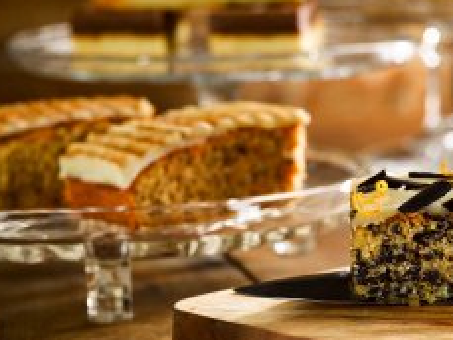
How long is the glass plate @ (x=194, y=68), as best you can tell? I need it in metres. 0.22
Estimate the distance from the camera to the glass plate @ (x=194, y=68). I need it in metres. 1.29
